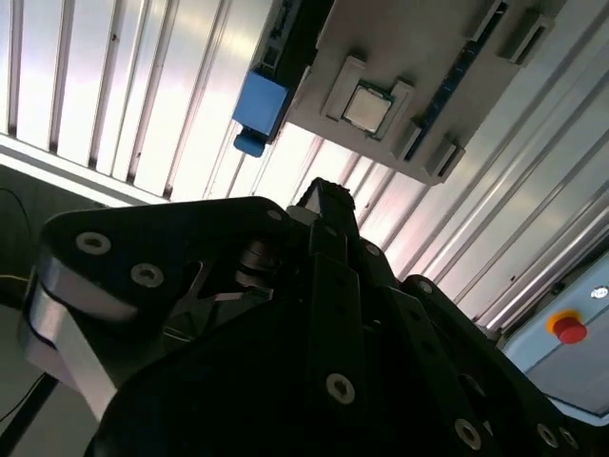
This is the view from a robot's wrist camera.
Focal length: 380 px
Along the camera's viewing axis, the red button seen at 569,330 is 0.40 m out.
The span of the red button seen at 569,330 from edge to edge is 0.03 m.
